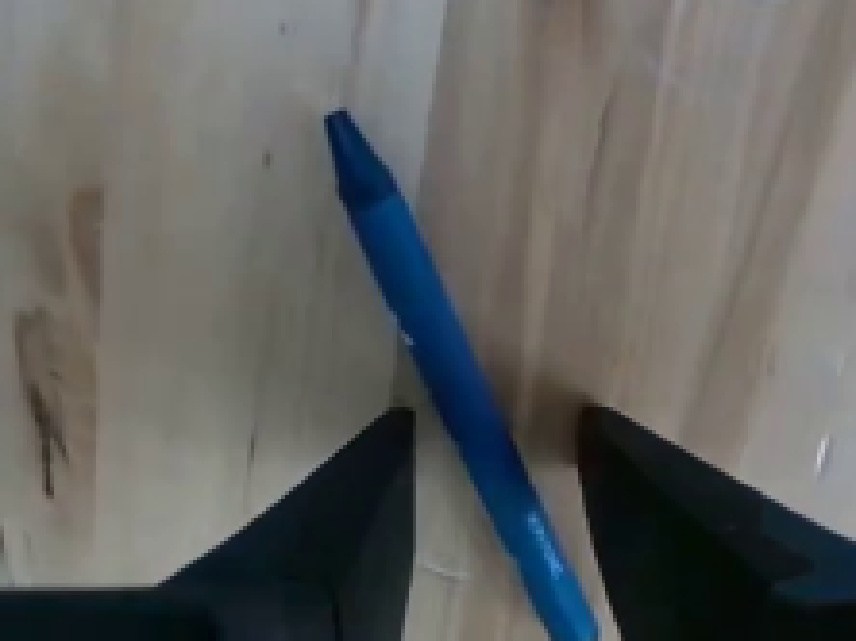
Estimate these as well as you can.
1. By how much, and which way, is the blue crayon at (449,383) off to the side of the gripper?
Left by 0.4 in
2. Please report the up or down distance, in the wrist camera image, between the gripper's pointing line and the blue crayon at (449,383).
Up by 0.4 in
